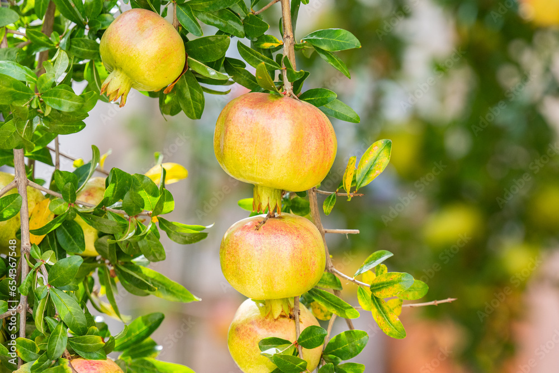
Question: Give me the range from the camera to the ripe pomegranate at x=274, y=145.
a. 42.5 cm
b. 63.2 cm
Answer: a. 42.5 cm

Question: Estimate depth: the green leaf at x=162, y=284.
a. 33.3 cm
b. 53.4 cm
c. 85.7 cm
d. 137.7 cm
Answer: b. 53.4 cm

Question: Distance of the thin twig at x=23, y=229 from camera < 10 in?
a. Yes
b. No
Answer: b. No

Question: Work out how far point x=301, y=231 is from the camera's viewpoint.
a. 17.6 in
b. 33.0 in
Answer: a. 17.6 in

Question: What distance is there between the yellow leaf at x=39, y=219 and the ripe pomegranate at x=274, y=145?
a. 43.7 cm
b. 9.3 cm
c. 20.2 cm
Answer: c. 20.2 cm

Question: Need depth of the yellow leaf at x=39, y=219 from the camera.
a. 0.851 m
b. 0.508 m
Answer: b. 0.508 m

